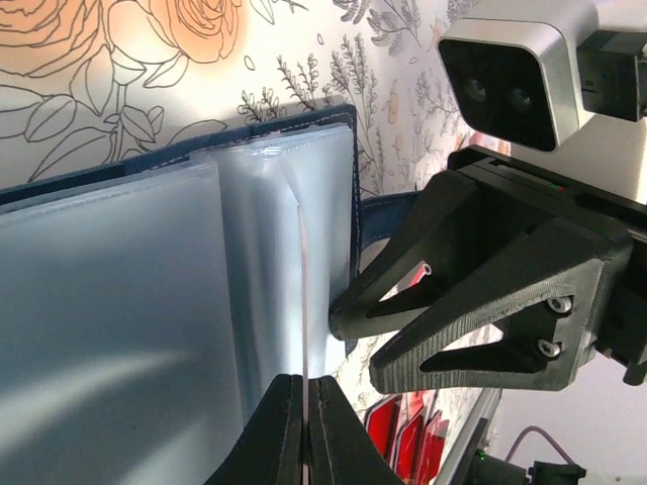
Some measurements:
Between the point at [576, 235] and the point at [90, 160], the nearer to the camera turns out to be the point at [90, 160].
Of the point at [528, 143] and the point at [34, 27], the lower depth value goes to the point at [34, 27].
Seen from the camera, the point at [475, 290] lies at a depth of 14 cm.
